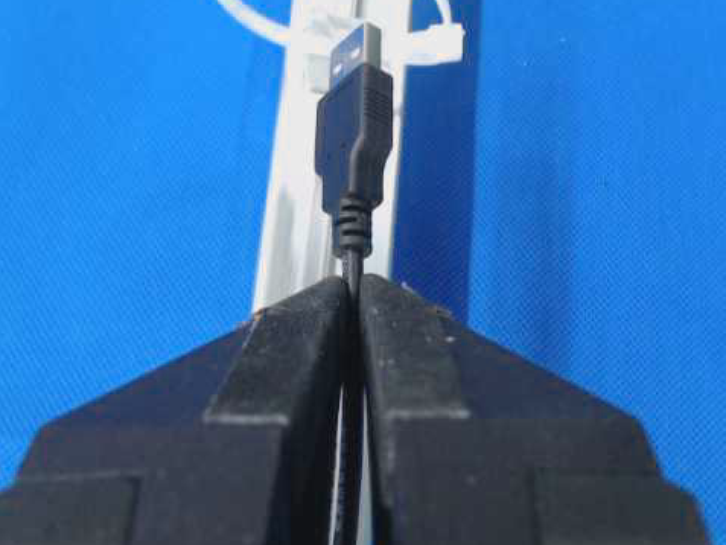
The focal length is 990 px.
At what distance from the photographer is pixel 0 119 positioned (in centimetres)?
25.1

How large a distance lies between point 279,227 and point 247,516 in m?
0.154

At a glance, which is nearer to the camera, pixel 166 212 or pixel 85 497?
pixel 85 497

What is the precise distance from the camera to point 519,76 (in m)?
0.272

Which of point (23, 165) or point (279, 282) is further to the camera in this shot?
point (23, 165)

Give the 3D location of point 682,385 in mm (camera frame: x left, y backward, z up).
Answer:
(-78, -243, -28)

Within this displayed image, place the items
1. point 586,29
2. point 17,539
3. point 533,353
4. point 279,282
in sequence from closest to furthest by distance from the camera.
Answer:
point 17,539 → point 279,282 → point 533,353 → point 586,29

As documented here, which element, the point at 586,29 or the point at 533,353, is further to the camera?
the point at 586,29

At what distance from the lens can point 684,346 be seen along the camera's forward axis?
24.7 cm

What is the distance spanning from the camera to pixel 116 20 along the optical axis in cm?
26.6

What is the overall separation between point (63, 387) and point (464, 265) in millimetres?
101

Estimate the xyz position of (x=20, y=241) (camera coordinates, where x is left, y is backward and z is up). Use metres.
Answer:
(0.083, -0.240, 0.008)

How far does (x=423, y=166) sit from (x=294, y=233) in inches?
2.01

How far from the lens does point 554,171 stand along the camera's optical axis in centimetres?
26.2

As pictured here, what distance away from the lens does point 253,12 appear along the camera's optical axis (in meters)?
0.219

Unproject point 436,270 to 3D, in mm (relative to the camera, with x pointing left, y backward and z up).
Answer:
(-18, -248, 1)

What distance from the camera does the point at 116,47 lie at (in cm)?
26.2

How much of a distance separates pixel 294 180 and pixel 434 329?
0.375 feet

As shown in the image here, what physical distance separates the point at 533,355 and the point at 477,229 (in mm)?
36

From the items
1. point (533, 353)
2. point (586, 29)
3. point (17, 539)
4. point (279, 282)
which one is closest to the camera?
point (17, 539)

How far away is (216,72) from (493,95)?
0.075 meters

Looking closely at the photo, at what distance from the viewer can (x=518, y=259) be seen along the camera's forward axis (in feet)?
0.824

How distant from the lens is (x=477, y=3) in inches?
11.01
